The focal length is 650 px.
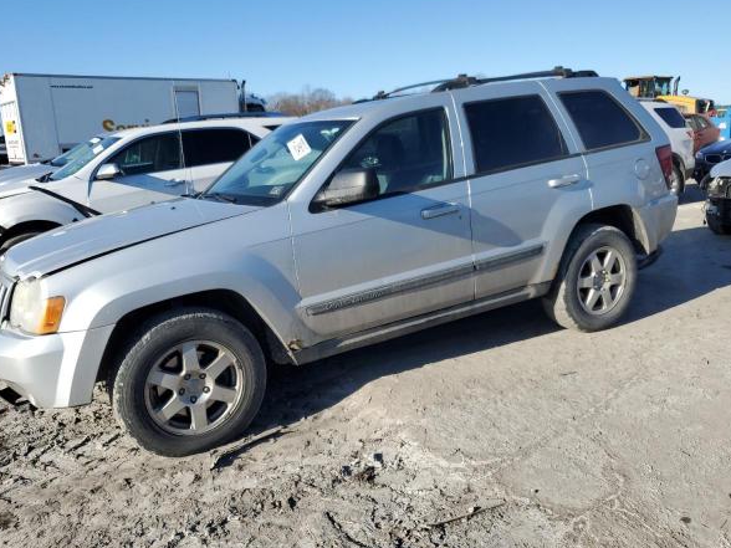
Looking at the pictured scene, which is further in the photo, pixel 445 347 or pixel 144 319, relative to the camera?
pixel 445 347

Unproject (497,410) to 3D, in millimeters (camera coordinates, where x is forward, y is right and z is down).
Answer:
(3867, 789, 815)

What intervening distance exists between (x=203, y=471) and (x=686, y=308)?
14.1 ft

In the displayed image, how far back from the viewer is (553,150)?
4778mm

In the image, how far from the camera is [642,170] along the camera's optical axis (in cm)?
513

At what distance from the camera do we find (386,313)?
4089 millimetres

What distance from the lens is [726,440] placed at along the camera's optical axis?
11.1 feet

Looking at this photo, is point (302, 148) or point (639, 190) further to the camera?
point (639, 190)

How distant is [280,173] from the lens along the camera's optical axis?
4.16 metres

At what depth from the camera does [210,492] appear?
10.5 feet

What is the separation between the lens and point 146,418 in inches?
134

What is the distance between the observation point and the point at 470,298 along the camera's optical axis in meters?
4.45

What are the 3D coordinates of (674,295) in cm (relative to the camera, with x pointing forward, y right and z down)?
(603, 286, 20)

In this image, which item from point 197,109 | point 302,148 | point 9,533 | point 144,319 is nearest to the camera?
point 9,533

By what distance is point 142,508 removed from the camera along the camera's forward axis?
3.11 m

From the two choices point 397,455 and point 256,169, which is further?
point 256,169

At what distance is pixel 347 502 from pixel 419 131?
244 centimetres

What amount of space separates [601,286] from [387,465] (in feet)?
8.41

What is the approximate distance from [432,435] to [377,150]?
5.88ft

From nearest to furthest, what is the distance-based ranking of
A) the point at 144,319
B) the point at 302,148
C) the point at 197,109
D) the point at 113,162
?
the point at 144,319, the point at 302,148, the point at 113,162, the point at 197,109

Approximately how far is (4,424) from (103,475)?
1.14m

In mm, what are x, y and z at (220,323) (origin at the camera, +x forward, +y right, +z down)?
(3542, -792, 272)

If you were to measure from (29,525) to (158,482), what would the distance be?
0.60 meters
